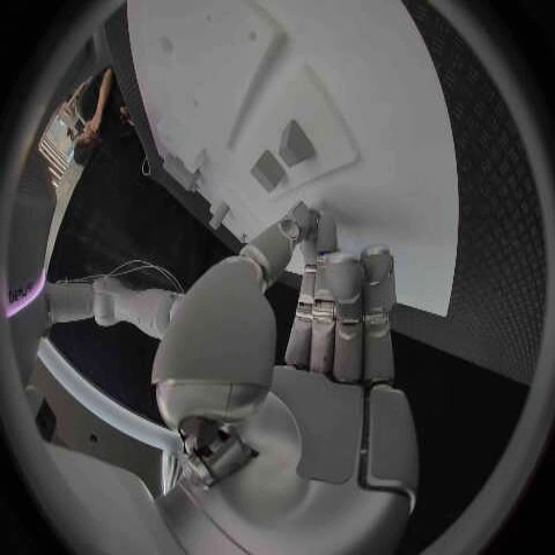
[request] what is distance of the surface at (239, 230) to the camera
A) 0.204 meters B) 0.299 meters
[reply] B)
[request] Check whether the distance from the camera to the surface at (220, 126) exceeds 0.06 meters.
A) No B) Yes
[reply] B)
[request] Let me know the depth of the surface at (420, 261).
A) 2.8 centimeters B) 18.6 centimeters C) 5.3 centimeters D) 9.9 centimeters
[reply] D)
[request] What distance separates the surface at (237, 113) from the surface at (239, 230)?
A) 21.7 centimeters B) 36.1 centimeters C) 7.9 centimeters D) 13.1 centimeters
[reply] A)
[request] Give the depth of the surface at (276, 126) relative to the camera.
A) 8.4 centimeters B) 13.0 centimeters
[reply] A)
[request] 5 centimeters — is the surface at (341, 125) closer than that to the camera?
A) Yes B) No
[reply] B)
